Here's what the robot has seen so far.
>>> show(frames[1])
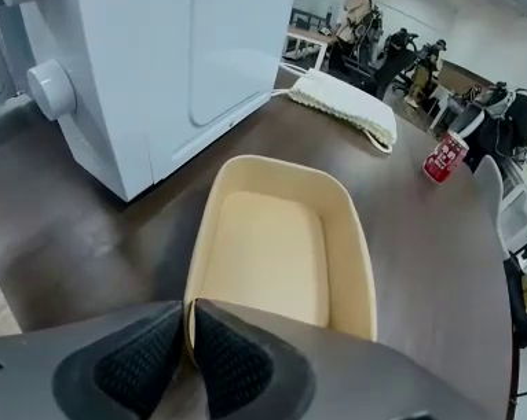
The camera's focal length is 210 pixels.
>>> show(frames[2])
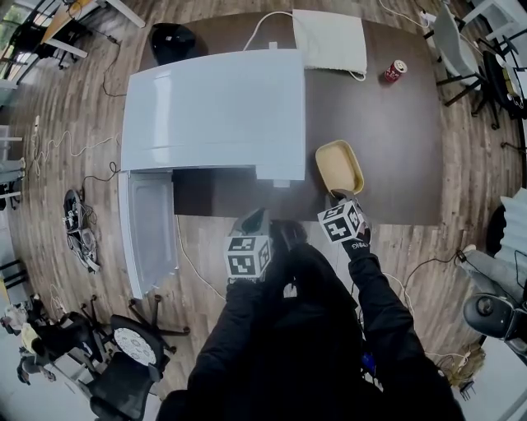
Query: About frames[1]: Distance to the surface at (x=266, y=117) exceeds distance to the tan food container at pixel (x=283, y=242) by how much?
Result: approx. 14.6 cm
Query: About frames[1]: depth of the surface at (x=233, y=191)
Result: approx. 18.8 cm
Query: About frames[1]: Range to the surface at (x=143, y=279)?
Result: approx. 13.4 cm
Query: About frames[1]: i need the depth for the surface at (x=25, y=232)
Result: approx. 10.6 cm
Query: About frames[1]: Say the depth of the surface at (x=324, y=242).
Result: approx. 19.5 cm
